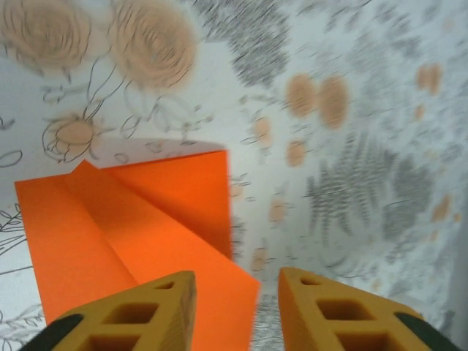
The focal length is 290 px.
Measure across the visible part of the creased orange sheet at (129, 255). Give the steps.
Real size: about 9.3 cm
Edges: (32, 257), (224, 255)
Size in the image = sqrt((224 - 32)^2 + (257 - 255)^2) = 192 px
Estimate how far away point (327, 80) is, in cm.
21.4
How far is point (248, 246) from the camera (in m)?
0.187
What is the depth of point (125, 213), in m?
0.129
